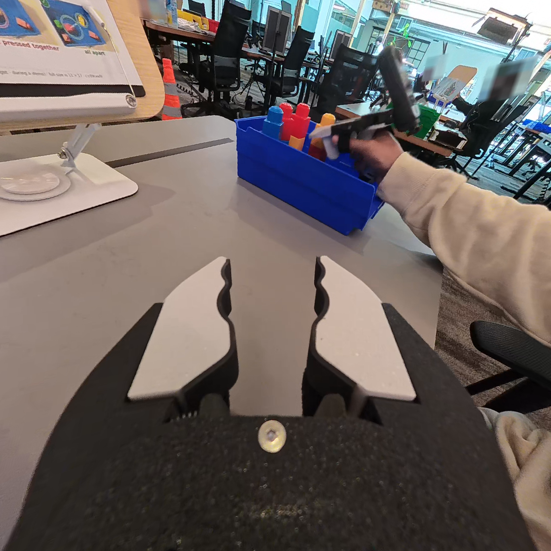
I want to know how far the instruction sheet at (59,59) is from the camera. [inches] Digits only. 9.3
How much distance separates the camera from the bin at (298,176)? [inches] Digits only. 15.9
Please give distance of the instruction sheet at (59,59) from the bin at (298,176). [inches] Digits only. 12.3
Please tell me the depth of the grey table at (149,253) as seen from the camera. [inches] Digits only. 11.7
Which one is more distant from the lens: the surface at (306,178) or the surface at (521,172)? surface at (521,172)
